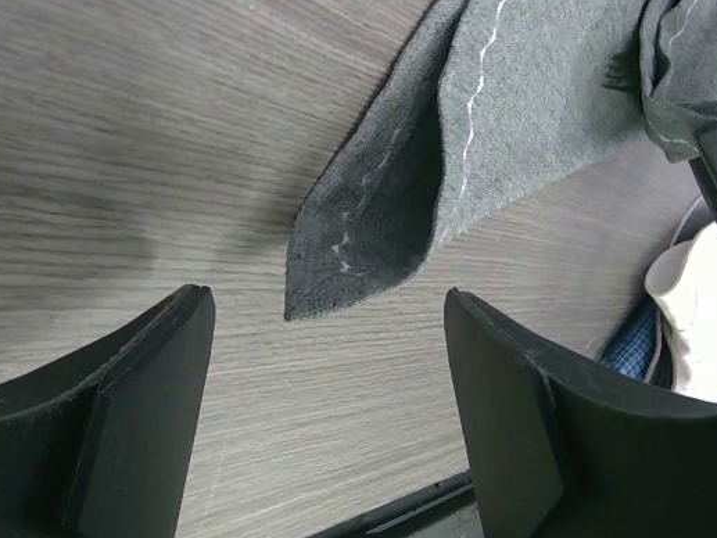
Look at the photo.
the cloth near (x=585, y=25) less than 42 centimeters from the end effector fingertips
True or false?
true

